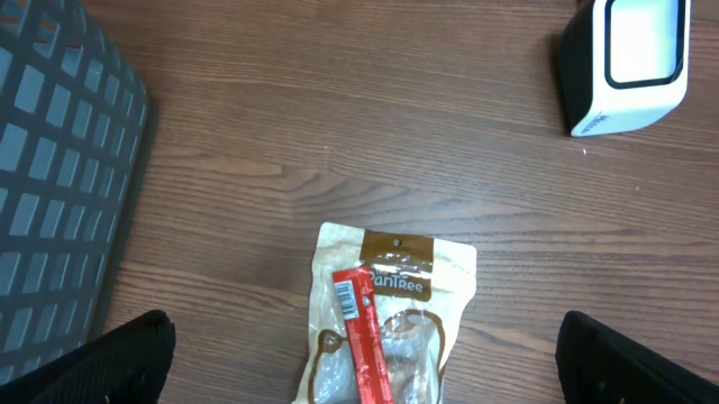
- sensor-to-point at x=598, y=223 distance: 0.371 metres.
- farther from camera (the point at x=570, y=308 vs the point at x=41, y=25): The point at x=570, y=308.
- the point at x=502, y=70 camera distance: 0.400 metres.
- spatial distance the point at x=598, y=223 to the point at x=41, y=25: 0.477 metres.
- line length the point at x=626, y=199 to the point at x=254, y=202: 0.385 metres.
